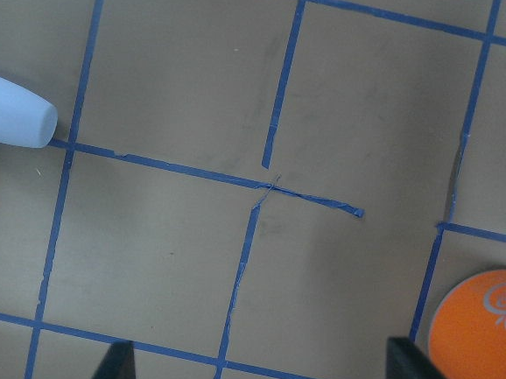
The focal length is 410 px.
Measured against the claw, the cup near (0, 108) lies left.
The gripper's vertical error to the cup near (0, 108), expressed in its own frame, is 0.13 m up.
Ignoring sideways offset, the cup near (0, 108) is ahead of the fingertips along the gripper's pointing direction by 0.29 m.
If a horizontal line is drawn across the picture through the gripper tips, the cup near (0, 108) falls above it.
